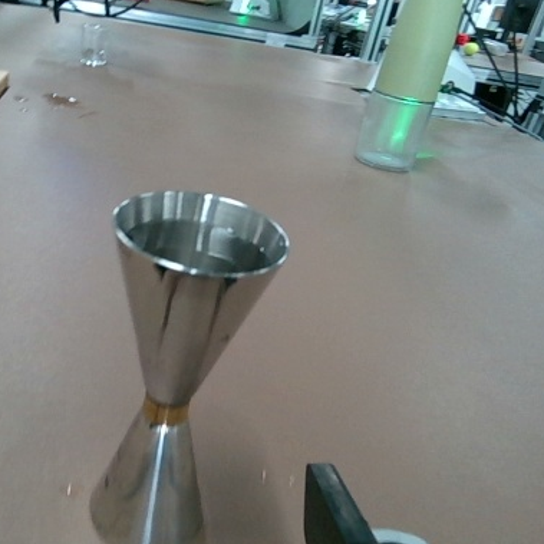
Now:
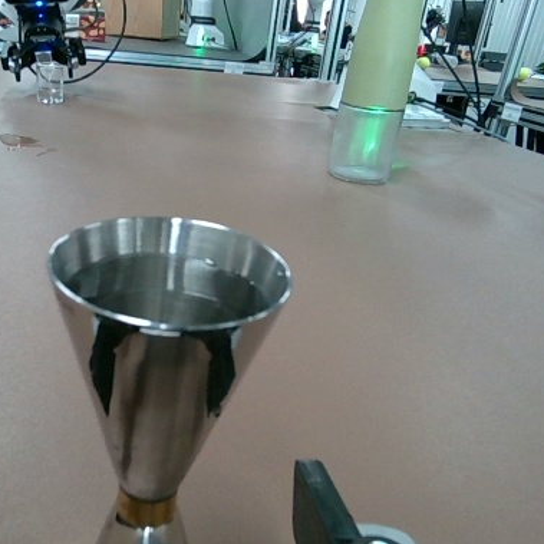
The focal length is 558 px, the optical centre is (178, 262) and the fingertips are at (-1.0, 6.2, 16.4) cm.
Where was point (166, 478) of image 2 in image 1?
[182, 389]
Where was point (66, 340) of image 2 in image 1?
[117, 280]
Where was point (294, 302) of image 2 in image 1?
[308, 276]
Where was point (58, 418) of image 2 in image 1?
[91, 351]
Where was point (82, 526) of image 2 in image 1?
[109, 432]
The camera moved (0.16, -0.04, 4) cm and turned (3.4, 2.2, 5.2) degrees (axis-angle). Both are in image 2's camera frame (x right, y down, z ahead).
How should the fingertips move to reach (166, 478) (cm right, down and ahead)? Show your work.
Same point in image 1: (182, 389)
Lens distortion: small
Corrected for the turn = (182, 389) rotated by (-3.4, -2.2, -5.2) degrees = (174, 424)
Shift in y = 424 − 478 = -54 px
Pixels from centre = 424 − 262 = 162 px
Depth = (focal length × move down − pixels from centre × move ahead) / shift = (558 × (-0.04) − 162 × 4) / (-54) = (-22.32 − 648) / (-54) = -670.32 / (-54) = 12.4 cm
Right of the camera = (x − centre x) × depth / focal length = (166 − 178) × 12.4 / 558 = -0.3 cm
Down from the camera = (y − centre y) × depth / focal length = (478 − 262) × 12.4 / 558 = 4.8 cm
From the fingertips = (right, down, depth) − fingertips = (-0.3, 4.8, 12.4) − (-1.0, 6.2, 16.4) = (0.7, -1.4, -4.0) cm
Between the fingers? maybe
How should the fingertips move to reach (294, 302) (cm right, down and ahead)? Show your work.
Same point in image 1: (308, 276)
Lens distortion: small
Corrected for the turn = (308, 276) rotated by (-3.4, -2.2, -5.2) degrees = (288, 298)
Shift in x = 288 − 294 = -6 px, too small to triangulate
Depth by eye ≈ 35.3 cm
Right of the camera = (x − centre x) × depth / focal length = (294 − 178) × 35.3 / 558 = 7.3 cm
Down from the camera = (y − centre y) × depth / focal length = (302 − 262) × 35.3 / 558 = 2.5 cm
From the fingertips = (right, down, depth) − fingertips = (7.3, 2.5, 35.3) − (-1.0, 6.2, 16.4) = (8.3, -3.7, 18.9) cm
Between the fingers? no
